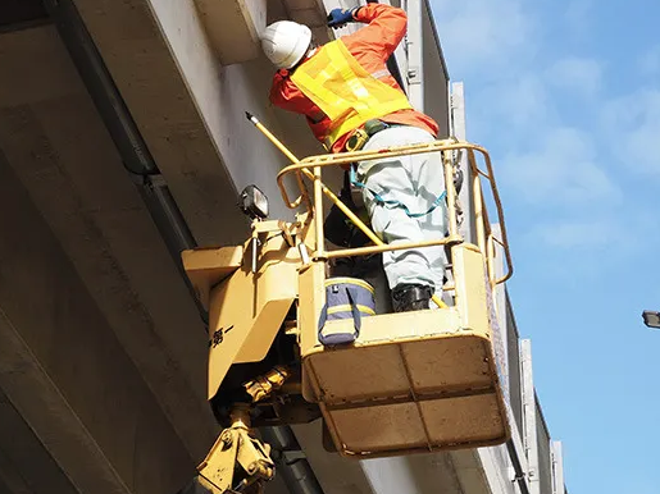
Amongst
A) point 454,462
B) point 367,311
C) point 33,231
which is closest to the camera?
point 367,311

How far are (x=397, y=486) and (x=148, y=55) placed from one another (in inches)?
220

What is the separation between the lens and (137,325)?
1169cm

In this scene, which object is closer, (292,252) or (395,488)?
(292,252)

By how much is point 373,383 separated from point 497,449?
6.69 meters

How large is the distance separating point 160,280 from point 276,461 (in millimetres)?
1720

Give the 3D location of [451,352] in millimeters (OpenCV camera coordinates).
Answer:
(659, 573, 8094)

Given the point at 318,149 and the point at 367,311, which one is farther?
the point at 318,149

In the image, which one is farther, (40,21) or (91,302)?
(91,302)

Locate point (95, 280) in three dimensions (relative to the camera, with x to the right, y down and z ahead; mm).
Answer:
(-1788, 259, 11283)

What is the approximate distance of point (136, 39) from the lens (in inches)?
329

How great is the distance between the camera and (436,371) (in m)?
8.28

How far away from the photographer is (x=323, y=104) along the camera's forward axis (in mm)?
9266

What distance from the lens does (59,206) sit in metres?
10.8

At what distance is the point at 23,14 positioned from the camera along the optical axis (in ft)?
30.0

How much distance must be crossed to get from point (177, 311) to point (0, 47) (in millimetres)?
2895

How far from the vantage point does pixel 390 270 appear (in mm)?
8310

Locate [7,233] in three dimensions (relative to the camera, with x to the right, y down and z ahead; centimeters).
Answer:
(-231, -10, 1054)

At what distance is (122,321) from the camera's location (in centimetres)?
1165

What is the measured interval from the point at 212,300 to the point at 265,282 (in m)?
0.58

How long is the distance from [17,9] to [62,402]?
3.23 m

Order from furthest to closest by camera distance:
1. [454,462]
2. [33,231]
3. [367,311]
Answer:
1. [454,462]
2. [33,231]
3. [367,311]

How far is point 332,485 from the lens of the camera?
11741 mm
